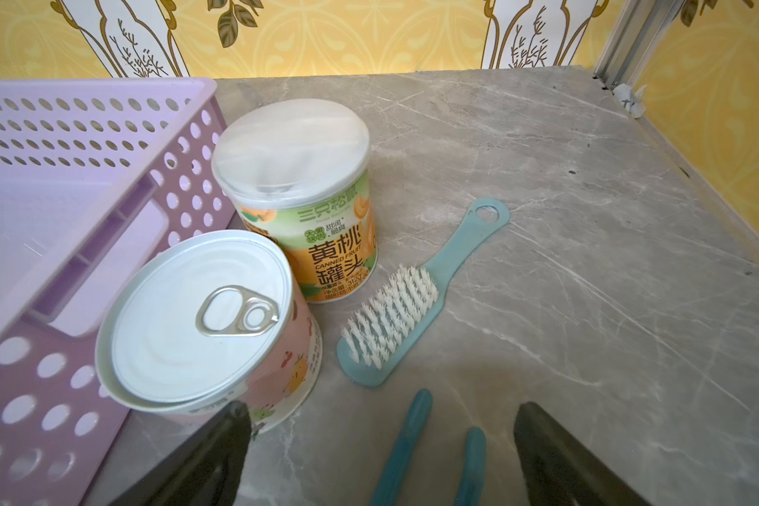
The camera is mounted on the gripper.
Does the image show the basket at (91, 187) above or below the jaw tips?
Above

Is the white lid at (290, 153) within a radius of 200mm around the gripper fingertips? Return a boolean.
True

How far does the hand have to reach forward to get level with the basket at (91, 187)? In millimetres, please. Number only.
197

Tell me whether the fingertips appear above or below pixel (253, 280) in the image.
Below

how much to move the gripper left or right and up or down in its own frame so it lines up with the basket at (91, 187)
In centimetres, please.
left by 27 and up by 2

